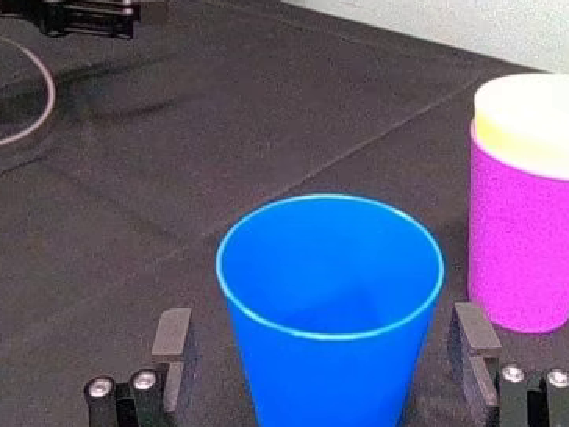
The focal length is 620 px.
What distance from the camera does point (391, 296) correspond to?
202 millimetres

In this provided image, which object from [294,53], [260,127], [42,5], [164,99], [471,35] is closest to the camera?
[42,5]

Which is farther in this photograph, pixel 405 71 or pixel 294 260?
pixel 405 71

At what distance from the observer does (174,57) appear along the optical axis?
0.544m

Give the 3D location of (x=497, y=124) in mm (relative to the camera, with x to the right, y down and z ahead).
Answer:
(74, -31, 212)

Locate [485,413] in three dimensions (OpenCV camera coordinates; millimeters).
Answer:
(50, 50, 156)

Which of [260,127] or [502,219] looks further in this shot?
[260,127]

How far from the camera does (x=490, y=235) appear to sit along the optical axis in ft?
0.777

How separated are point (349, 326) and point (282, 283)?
3.1 cm

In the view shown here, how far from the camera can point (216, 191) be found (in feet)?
1.168

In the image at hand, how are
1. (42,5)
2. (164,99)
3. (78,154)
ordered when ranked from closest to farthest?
(42,5) → (78,154) → (164,99)

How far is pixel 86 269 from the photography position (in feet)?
0.982

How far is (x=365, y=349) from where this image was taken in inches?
5.89

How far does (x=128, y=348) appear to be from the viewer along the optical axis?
0.256 meters

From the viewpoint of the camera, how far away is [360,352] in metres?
0.150

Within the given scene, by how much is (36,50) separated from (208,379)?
0.439 m

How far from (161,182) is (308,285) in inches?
7.00

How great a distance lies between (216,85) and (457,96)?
186 mm

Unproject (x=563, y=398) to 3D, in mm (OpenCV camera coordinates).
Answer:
(69, 45, 152)

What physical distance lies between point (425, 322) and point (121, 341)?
14.5 cm

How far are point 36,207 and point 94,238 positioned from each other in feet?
0.171

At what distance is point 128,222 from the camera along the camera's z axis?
1.088 ft
